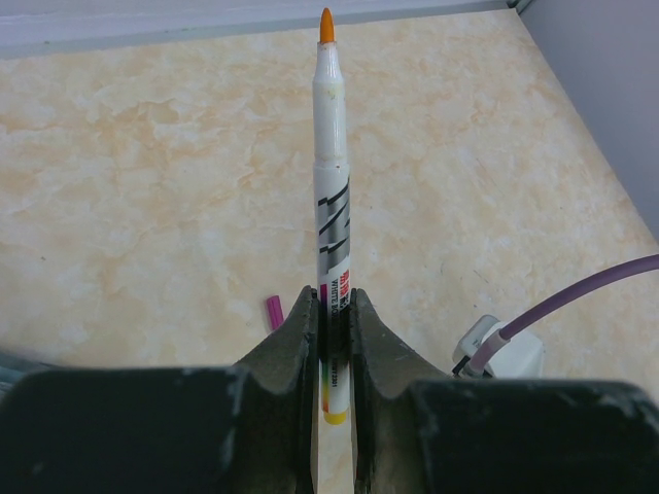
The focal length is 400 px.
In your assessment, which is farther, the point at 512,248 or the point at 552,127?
the point at 552,127

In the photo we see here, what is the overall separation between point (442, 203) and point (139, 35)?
1.251 feet

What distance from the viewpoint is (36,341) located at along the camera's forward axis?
0.299 m

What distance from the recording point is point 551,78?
2.221ft

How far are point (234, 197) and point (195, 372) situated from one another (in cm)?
37.4

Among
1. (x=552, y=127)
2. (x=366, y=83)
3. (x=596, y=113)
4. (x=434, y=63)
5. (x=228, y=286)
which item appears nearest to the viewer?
(x=228, y=286)

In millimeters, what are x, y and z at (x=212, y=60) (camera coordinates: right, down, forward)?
(-133, -204, 434)

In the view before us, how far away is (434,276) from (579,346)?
22.6 centimetres

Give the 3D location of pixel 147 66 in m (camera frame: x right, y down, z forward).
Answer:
(-0.189, -0.183, 0.403)

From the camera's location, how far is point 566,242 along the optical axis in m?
0.560

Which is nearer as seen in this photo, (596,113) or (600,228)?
(600,228)

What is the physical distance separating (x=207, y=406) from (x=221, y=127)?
0.418 m

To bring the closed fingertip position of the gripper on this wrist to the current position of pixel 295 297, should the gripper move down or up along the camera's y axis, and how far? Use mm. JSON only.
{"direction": "down", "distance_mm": 29}

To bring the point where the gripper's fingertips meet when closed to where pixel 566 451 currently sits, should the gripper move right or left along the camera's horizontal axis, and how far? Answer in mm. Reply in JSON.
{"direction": "right", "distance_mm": 17}

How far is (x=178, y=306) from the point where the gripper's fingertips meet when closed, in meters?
0.240

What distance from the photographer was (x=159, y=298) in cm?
34.0

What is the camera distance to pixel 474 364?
0.906ft

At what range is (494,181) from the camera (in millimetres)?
542

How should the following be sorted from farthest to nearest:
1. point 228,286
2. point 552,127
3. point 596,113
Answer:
point 596,113, point 552,127, point 228,286

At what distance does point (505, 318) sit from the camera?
0.475m

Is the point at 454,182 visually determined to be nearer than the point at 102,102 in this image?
No

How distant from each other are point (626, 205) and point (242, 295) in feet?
2.072

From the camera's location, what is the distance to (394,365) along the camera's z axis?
0.081m

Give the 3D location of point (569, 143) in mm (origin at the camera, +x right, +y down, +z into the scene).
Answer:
(376, -166, 637)

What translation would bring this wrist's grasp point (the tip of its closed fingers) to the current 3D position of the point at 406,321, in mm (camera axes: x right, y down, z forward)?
(74, 59, 275)

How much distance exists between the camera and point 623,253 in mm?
600

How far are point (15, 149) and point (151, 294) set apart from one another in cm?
16.6
